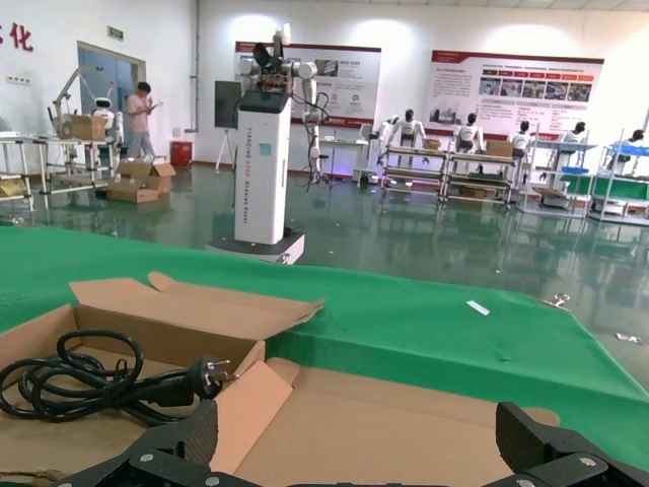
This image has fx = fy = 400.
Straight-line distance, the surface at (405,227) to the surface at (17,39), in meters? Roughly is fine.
4.87
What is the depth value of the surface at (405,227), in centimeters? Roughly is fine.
433
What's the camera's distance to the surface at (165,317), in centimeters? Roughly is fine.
49
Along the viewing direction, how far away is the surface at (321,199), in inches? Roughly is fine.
209
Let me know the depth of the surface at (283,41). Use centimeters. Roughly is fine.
250
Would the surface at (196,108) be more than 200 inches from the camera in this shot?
Yes.
